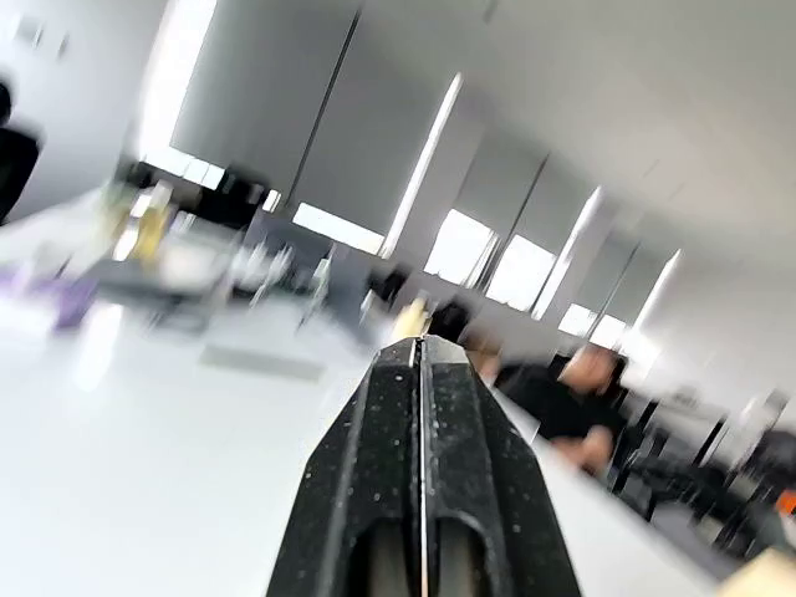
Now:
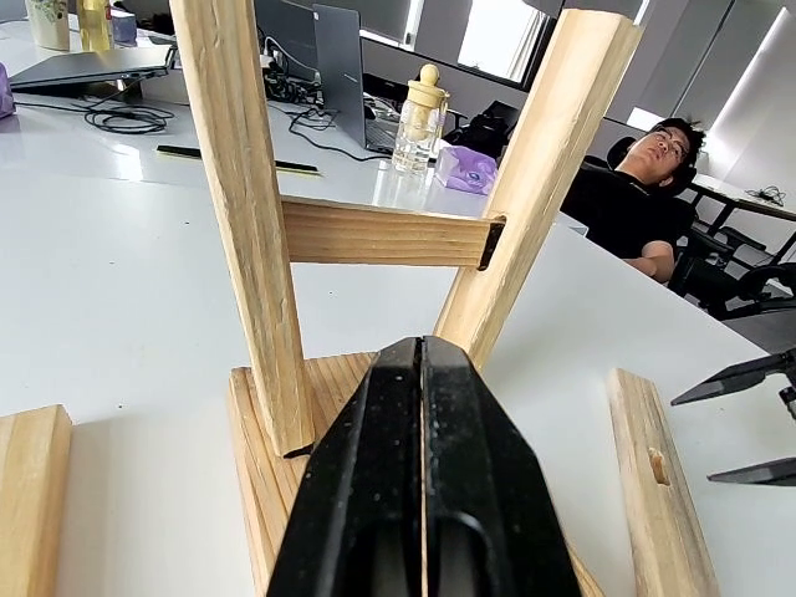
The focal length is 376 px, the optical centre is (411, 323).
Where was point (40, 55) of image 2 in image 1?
[99, 242]
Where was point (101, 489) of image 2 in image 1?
out of view
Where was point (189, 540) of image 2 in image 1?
out of view
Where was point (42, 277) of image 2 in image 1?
[127, 500]
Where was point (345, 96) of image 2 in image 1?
[345, 306]
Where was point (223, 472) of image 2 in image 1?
out of view
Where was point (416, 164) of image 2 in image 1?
hidden
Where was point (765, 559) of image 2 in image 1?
out of view
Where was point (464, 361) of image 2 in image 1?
on the gripper
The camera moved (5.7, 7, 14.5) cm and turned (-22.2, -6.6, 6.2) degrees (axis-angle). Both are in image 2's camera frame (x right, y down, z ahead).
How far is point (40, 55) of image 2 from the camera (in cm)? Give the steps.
Match in image 1: (99, 242)
Lens distortion: too large to triangulate
Depth ≈ 76.3 cm
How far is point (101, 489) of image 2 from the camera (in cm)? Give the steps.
Match in image 1: out of view, so can't triangulate
Depth ≈ 17.0 cm
